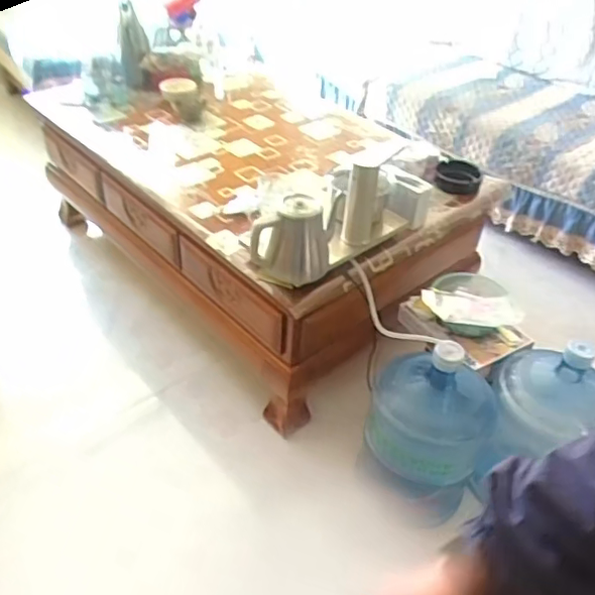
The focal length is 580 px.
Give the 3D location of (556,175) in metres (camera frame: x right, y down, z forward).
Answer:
(0.894, -0.420, 1.998)

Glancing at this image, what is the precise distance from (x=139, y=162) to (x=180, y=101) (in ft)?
1.04

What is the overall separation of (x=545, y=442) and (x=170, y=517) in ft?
3.11

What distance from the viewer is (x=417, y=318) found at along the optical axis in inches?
56.48

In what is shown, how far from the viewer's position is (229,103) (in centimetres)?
205.7

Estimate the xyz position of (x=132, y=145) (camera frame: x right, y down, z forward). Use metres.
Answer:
(-0.507, -0.467, 1.779)

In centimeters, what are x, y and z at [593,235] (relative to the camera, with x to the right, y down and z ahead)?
(100.5, -21.1, 196.4)

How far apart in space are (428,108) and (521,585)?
2.14m

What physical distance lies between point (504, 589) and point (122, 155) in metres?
1.62

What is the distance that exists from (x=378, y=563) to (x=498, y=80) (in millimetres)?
2097

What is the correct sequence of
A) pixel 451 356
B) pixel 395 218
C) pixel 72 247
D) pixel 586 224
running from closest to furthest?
pixel 451 356
pixel 395 218
pixel 586 224
pixel 72 247

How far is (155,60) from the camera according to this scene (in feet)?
6.57

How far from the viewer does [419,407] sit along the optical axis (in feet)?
3.75

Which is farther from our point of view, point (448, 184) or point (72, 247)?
point (72, 247)

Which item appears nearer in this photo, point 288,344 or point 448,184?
point 288,344

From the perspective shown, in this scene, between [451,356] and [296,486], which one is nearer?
[451,356]

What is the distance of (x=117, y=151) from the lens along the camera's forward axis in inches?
68.92

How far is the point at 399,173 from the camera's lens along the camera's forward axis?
1.42 metres

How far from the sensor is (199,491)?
153.7cm

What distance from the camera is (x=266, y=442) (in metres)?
1.56

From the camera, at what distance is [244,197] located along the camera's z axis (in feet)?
4.97

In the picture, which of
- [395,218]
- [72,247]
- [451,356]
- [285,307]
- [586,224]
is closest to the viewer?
[451,356]

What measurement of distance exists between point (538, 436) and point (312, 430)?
58.4cm
